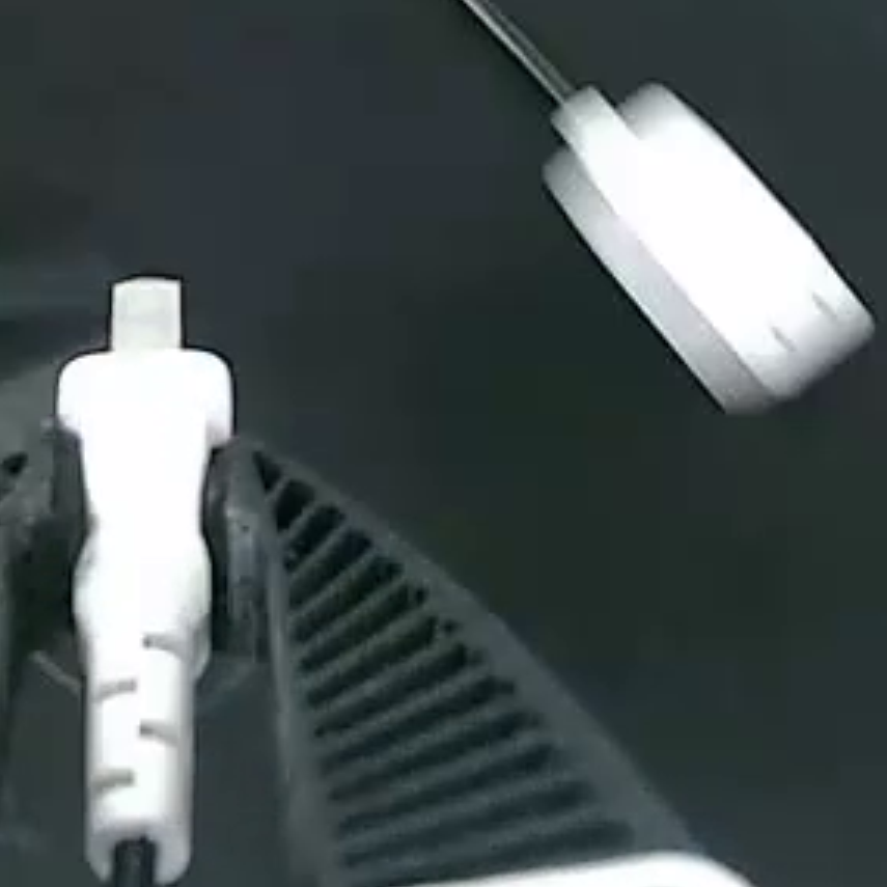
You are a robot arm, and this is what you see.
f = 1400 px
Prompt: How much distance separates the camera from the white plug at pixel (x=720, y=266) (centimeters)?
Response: I'd estimate 27.7 centimeters.

